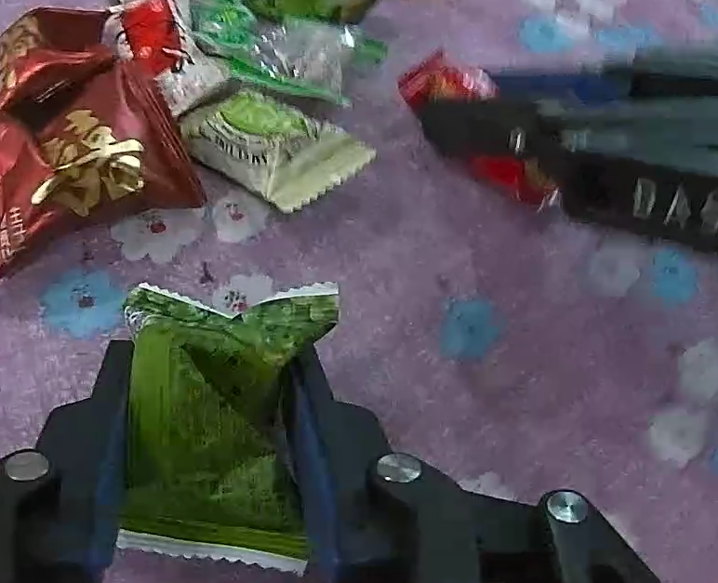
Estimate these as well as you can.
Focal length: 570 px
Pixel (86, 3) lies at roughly 7.6 inches from the camera.
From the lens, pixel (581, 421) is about 5.8 inches away.
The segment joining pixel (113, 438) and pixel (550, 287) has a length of 5.0 inches.
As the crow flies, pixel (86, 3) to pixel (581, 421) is 9.3 inches.
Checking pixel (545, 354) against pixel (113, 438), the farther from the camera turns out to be pixel (545, 354).
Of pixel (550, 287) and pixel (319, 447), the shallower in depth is pixel (319, 447).
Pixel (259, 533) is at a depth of 3.9 inches.
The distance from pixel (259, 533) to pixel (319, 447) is 1.0 inches.
